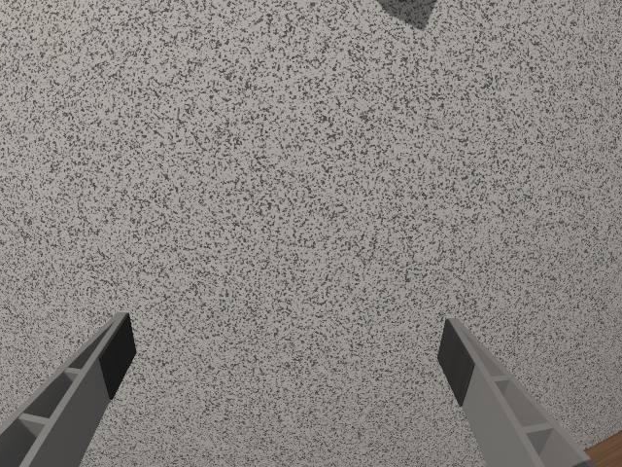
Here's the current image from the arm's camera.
Find out if the spot at pixel (440, 210) is farther than 42cm from the camera
Write 1 for yes and 0 for no.
0
depth from camera for the spot at pixel (565, 32)
(Unit: cm) Just the number.
22.1
What's the depth to the spot at pixel (269, 204)? (Unit: cm) Just the number.
24.5
how far the spot at pixel (440, 210) from the spot at pixel (208, 327)
(Unit: cm) Just the number.
16.6
For this image, determine the depth of the spot at pixel (449, 304). (Unit: cm) Just the number.
27.8
